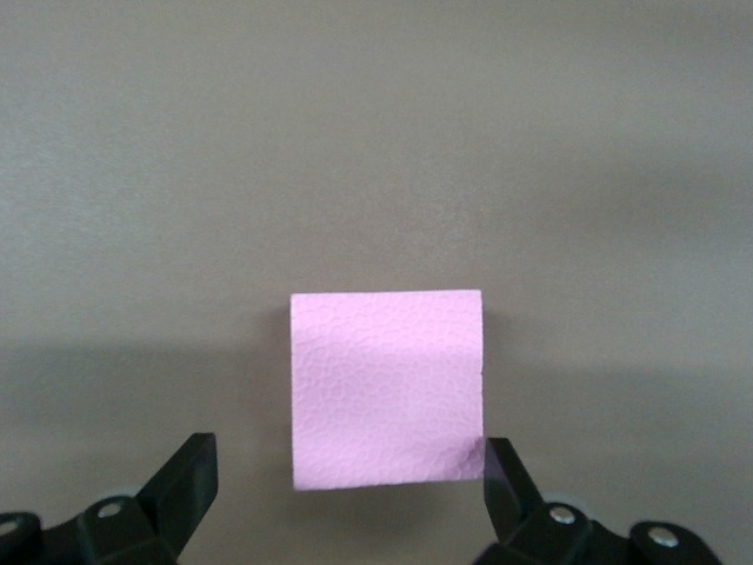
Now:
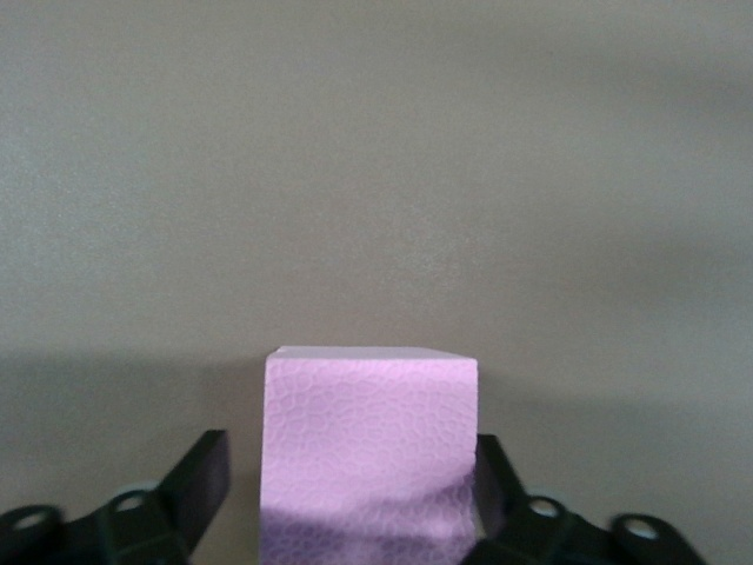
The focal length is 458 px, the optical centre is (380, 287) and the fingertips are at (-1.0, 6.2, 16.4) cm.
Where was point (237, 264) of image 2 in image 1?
[260, 221]
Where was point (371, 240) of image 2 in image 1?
[383, 194]
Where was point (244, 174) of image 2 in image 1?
[262, 137]
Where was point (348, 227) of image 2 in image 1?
[362, 182]
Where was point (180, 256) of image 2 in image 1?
[208, 216]
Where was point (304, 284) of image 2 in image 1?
[322, 237]
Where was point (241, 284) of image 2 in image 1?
[265, 239]
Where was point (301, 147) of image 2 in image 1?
[314, 108]
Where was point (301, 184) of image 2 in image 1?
[316, 143]
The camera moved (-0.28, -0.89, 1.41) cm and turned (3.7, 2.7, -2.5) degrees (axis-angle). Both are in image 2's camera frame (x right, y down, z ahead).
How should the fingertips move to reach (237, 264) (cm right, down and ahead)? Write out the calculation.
Match in image 1: (260, 221)
Lens distortion: small
Without the rotation = (260, 221) rotated by (-3.7, -2.7, 2.5) degrees = (240, 245)
Shift in y = 245 - 264 = -19 px
Pixels from centre = 245 - 287 = -42 px
Depth = (focal length * move down - pixels from centre * move ahead) / shift = (458 * (-0.89) - (-42) * 1.41) / (-19) = (-407.62 - (-59.22)) / (-19) = -348.4 / (-19) = 18.3 cm
Right of the camera = (x - centre x) * depth / focal length = (237 - 380) * 18.3 / 458 = -5.7 cm
Down from the camera = (y - centre y) * depth / focal length = (264 - 287) * 18.3 / 458 = -0.9 cm
Offset = (right, down, depth) - fingertips = (-5.7, -0.9, 18.3) - (-1.0, 6.2, 16.4) = (-4.7, -7.1, 1.9) cm
Between the fingers? no
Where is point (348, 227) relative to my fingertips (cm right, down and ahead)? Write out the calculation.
Match in image 1: (362, 182)
Lens distortion: small
Without the rotation = (362, 182) rotated by (-3.7, -2.7, 2.5) degrees = (345, 211)
Shift in y = 211 - 227 = -16 px
Pixels from centre = 211 - 287 = -76 px
Depth = (focal length * move down - pixels from centre * move ahead) / shift = (458 * (-0.89) - (-76) * 1.41) / (-16) = (-407.62 - (-107.16)) / (-16) = -300.46 / (-16) = 18.8 cm
Right of the camera = (x - centre x) * depth / focal length = (348 - 380) * 18.8 / 458 = -1.3 cm
Down from the camera = (y - centre y) * depth / focal length = (227 - 287) * 18.8 / 458 = -2.5 cm
Offset = (right, down, depth) - fingertips = (-1.3, -2.5, 18.8) - (-1.0, 6.2, 16.4) = (-0.3, -8.7, 2.4) cm
Between the fingers? no
